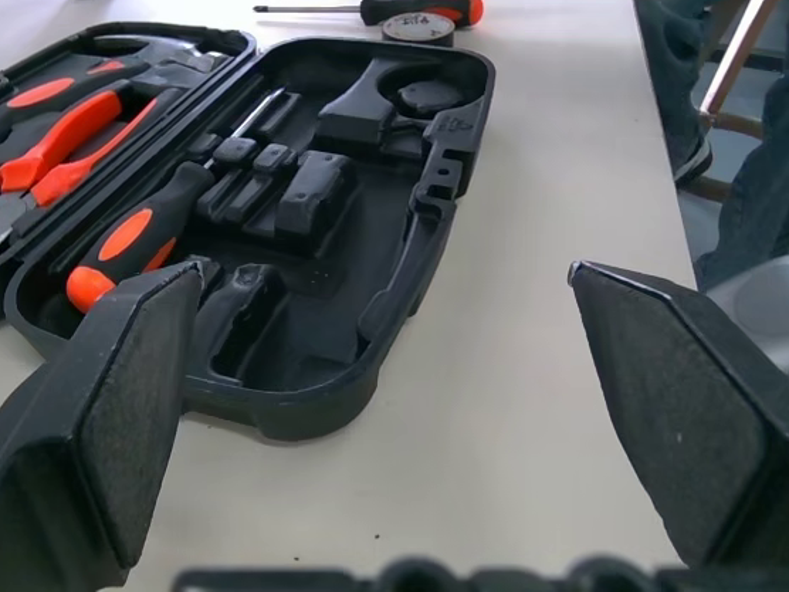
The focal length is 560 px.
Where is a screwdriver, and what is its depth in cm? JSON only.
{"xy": [461, 6], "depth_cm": 37.4}
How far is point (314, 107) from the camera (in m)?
0.306
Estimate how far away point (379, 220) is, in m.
0.233
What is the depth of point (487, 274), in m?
0.208
